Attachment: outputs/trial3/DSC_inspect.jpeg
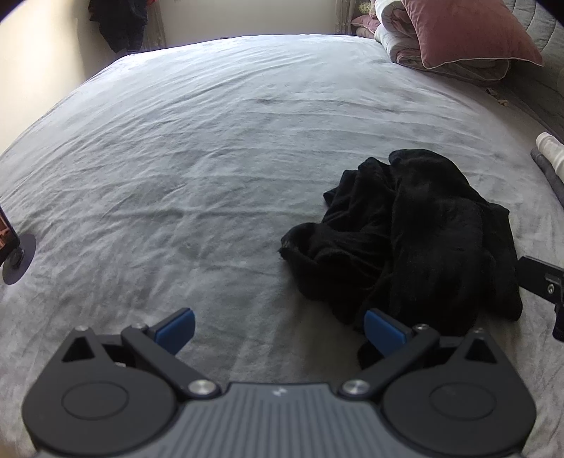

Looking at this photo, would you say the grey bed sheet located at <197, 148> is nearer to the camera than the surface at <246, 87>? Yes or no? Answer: yes
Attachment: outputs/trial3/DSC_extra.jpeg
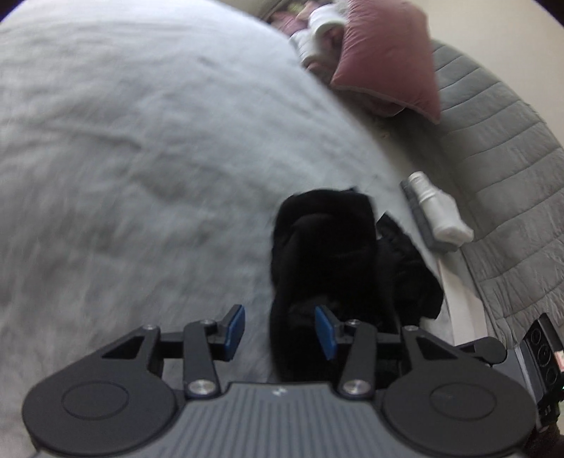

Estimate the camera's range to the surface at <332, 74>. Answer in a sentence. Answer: The z-distance from the camera to the surface at <332, 74> is 32.3 in.
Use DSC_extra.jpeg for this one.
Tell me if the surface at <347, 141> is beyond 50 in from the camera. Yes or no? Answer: no
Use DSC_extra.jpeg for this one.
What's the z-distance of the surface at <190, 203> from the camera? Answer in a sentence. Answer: The distance from the camera to the surface at <190, 203> comes out to 8.0 in.
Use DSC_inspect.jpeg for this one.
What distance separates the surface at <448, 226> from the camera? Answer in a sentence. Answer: By my estimate, the surface at <448, 226> is 6.7 in from the camera.
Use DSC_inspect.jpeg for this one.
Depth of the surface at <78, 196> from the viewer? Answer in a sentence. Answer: The surface at <78, 196> lies at roughly 11.8 in from the camera.
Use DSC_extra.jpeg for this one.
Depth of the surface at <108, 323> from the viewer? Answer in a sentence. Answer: From the lens, the surface at <108, 323> is about 4.8 in away.
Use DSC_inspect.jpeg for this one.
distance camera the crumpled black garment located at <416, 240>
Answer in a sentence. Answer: The distance from the camera to the crumpled black garment located at <416, 240> is 6.5 in.
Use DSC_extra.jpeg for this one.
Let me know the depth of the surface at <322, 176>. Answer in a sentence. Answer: From the lens, the surface at <322, 176> is about 15.0 in away.
